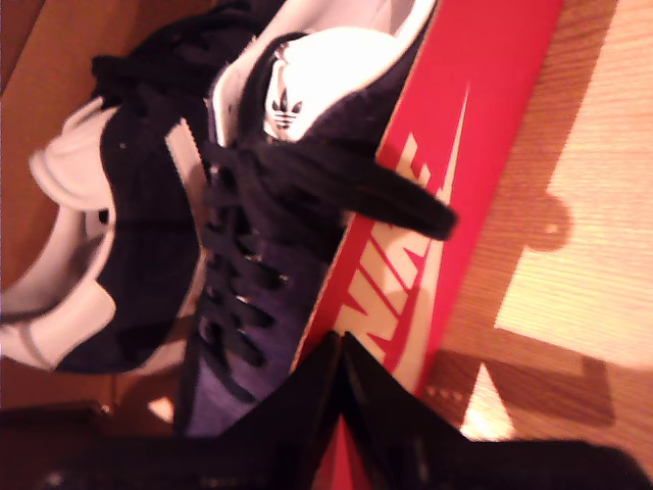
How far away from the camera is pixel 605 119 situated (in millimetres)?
181

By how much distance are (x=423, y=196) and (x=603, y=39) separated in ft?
0.427

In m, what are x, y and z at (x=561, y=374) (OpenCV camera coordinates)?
(0.081, 0.046, 0.166)

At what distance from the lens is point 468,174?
17.0 cm

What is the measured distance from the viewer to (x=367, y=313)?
0.457ft

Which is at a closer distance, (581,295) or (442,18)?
(442,18)

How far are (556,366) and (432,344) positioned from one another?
0.147 ft

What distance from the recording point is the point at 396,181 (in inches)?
4.65

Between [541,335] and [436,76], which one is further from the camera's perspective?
[541,335]

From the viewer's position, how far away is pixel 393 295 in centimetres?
14.9

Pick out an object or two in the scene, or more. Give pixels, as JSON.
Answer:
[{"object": "dark shoes", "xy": [205, 226]}]

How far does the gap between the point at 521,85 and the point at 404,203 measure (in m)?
0.105

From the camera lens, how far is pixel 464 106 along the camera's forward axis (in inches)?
6.01

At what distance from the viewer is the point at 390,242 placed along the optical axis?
0.139 metres

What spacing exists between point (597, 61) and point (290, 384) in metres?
0.180

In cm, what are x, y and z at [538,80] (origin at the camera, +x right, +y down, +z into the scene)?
(8.8, -7.1, 20.0)

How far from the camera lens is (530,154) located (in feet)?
0.634
